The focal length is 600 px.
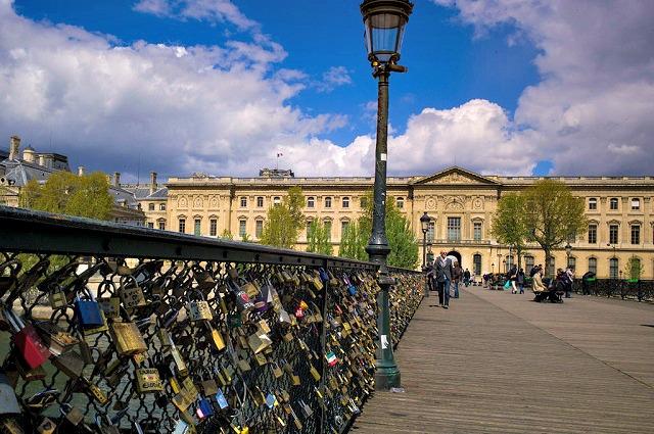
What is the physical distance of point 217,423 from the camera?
219cm

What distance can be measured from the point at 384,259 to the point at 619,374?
12.4 feet

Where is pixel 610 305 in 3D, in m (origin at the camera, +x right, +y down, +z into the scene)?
(12.40, 3.89, 26.20)

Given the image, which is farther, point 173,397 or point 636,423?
point 636,423

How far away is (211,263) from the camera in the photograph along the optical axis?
2260 millimetres

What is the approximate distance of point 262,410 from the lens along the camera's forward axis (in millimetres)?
2822

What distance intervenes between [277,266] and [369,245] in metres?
4.58

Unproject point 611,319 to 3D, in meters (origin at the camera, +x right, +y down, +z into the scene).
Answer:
(8.82, 3.17, 18.58)

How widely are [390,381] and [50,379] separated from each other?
5697 mm

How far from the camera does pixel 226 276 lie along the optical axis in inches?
94.4

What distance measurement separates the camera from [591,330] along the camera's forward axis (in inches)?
583

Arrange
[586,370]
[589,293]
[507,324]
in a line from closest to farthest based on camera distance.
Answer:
[586,370]
[507,324]
[589,293]

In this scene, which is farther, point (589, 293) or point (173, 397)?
point (589, 293)

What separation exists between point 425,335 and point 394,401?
248 inches

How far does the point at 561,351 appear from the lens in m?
10.6

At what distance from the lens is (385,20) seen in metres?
7.43

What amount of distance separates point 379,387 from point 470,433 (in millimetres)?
1819

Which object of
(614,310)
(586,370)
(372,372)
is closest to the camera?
(372,372)

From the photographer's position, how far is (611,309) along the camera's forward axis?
915 inches

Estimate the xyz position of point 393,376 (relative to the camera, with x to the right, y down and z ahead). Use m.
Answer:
(0.77, 1.83, 6.89)

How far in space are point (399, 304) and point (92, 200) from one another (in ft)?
189

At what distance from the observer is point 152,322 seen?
1.78 metres

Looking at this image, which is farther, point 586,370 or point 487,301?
point 487,301
